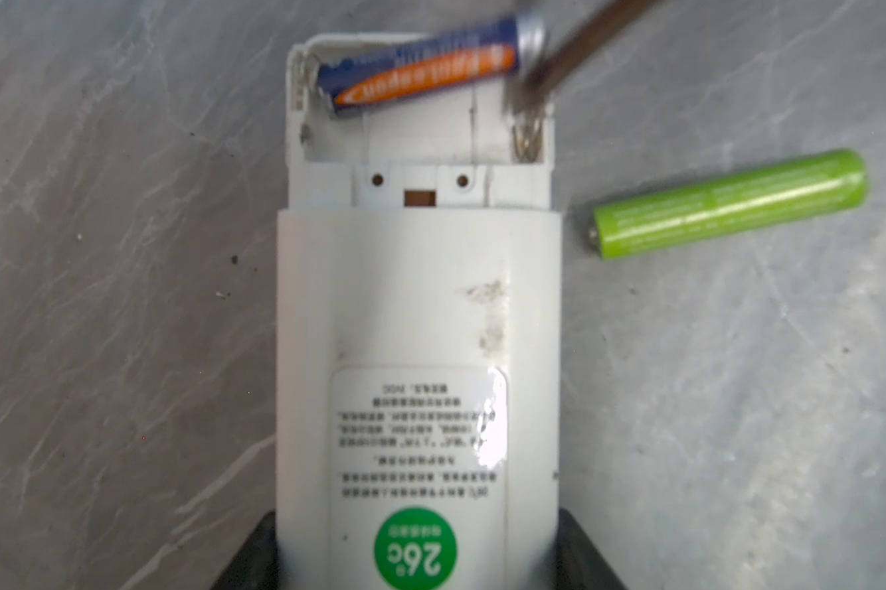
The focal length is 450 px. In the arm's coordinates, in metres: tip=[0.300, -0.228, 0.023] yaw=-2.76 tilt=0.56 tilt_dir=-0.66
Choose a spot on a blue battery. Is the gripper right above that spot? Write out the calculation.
Blue battery: pixel (387, 75)
Where the gripper would land: (414, 540)
Gap right in the picture ≈ -0.001 m
Gap up in the picture ≈ 0.088 m
Picture right, in the arm's axes = (cos(yaw), sin(yaw)) = (cos(-2.76), sin(-2.76)) = (-0.928, -0.372)
Picture up, in the arm's axes = (-sin(yaw), cos(yaw)) = (0.372, -0.928)
Move = gap right × picture right + gap up × picture up = -0.001 × (-0.928, -0.372) + 0.088 × (0.372, -0.928) = (0.034, -0.081) m
Goal = tip + move = (0.300, -0.228) + (0.034, -0.081) = (0.334, -0.309) m
Distance to move = √(0.034² + (-0.081)²) = 0.088 m
Lined up (within 0.02 m)? 0.088 ≥ 0.02, so no
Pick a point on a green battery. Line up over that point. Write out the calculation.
Green battery: pixel (821, 183)
Where the gripper would land: (414, 540)
Gap right in the picture ≈ 0.072 m
Gap up in the picture ≈ 0.066 m
Picture right, in the arm's axes = (cos(yaw), sin(yaw)) = (cos(-2.76), sin(-2.76)) = (-0.928, -0.372)
Picture up, in the arm's axes = (-sin(yaw), cos(yaw)) = (0.372, -0.928)
Move = gap right × picture right + gap up × picture up = 0.072 × (-0.928, -0.372) + 0.066 × (0.372, -0.928) = (-0.042, -0.088) m
Goal = tip + move = (0.300, -0.228) + (-0.042, -0.088) = (0.258, -0.316) m
Distance to move = √((-0.042)² + (-0.088)²) = 0.098 m
Lined up before moving (within 0.02 m)? 0.098 ≥ 0.02, so no
